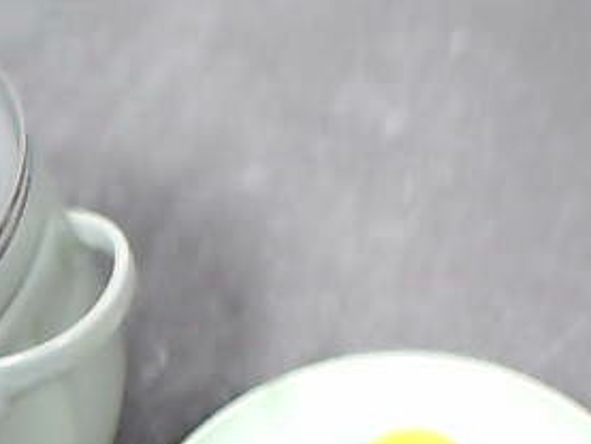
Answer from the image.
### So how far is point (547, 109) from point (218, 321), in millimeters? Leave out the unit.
230

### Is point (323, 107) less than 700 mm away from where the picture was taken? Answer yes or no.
Yes

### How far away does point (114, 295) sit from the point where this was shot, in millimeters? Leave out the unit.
299

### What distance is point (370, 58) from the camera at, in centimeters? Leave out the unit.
61.1

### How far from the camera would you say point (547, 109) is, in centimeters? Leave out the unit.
54.8

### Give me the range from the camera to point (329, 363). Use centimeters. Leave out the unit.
39.4

